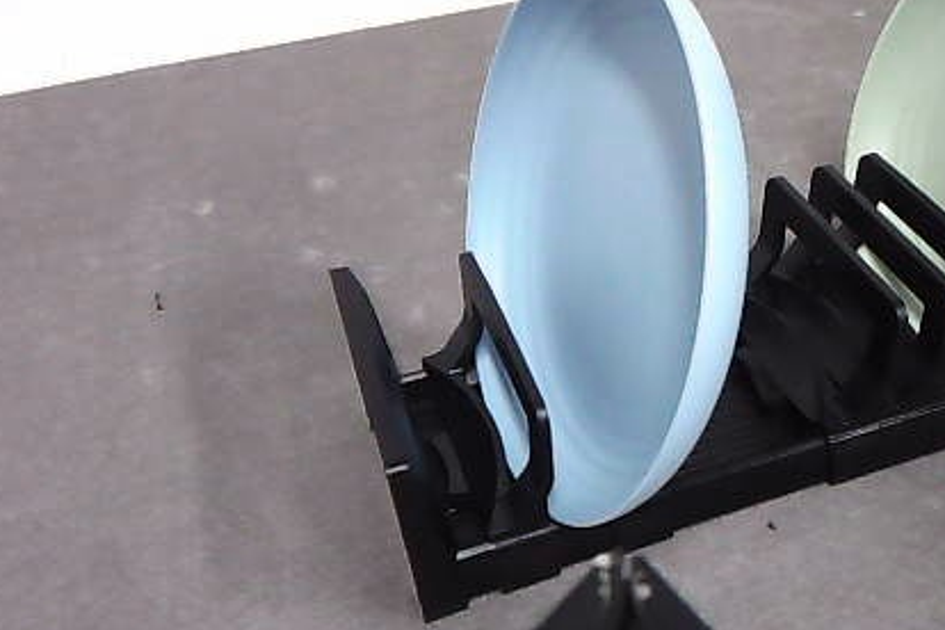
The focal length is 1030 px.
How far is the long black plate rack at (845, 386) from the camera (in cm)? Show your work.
Physical size: about 13.2 cm
Edges: (816, 171), (897, 462)
Size in pixels = sqrt((897 - 816)^2 + (462 - 171)^2) = 302 px
Distance = focal length * physical size / size in pixels = 1030 * 13.2 / 302 = 45.0 cm
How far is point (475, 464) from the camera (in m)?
0.406
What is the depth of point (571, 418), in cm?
39.7
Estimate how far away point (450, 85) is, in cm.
67.7
